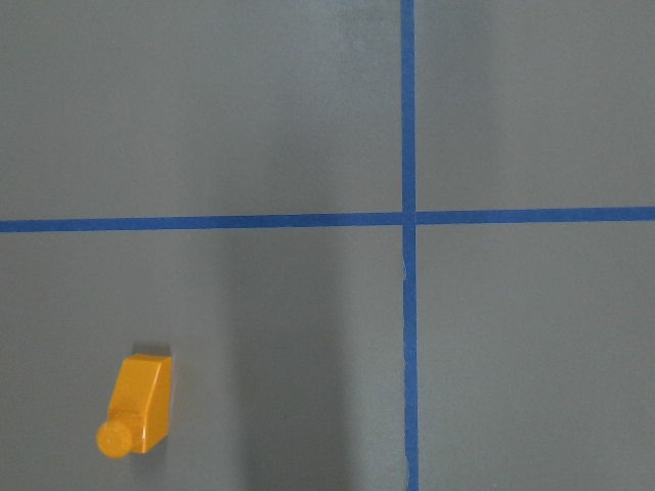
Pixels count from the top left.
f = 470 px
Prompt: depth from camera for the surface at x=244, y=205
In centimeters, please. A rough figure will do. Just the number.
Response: 37

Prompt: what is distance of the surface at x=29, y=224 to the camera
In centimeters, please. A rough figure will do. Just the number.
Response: 39

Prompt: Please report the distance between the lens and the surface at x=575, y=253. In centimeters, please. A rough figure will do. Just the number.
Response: 34

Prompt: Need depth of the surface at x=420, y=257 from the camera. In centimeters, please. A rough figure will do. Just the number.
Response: 36

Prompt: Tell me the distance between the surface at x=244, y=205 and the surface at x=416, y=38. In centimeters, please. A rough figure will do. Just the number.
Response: 18

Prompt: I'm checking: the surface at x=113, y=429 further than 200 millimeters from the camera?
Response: yes

